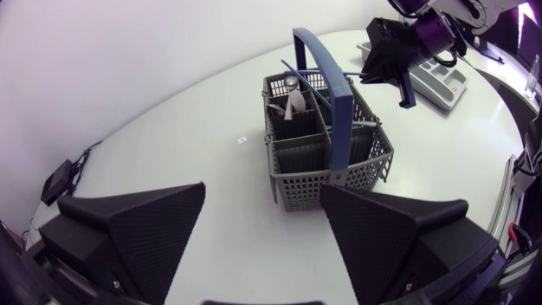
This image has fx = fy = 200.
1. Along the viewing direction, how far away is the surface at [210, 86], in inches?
Approximately 24.1in.
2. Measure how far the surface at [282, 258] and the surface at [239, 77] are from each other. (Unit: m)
Approximately 0.549m.
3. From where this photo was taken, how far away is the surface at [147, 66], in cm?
Approximately 52.0cm.
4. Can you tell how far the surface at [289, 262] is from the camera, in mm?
Approximately 254mm.
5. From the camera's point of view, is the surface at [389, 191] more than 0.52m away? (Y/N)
N.
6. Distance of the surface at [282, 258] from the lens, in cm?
Approximately 25.9cm.
